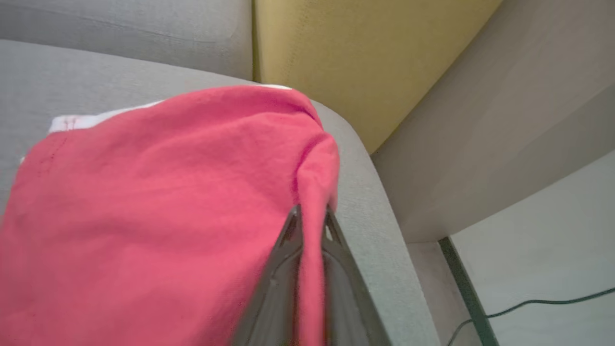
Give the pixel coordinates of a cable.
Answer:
(556, 302)

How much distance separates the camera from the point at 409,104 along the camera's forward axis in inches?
18.54

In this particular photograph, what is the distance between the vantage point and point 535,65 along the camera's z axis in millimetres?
310

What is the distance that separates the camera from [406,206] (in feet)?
1.717

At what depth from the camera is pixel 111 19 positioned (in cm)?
30.4

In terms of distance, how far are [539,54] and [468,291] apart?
1.956 ft

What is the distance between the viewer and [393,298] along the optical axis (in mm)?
204

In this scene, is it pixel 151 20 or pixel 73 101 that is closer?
pixel 73 101

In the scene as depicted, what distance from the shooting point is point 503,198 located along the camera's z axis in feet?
1.657

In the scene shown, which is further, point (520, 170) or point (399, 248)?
point (520, 170)

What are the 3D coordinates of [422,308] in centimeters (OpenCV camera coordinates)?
(10.3, 10.5, 21.2)

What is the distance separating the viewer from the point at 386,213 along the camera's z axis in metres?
0.268

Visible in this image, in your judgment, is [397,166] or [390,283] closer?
[390,283]

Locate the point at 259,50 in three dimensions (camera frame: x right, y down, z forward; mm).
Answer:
(-88, -257, 424)

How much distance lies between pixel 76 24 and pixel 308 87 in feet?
1.063

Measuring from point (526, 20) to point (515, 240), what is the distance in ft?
1.520

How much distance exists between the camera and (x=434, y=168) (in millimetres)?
461

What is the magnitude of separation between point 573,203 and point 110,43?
0.851m
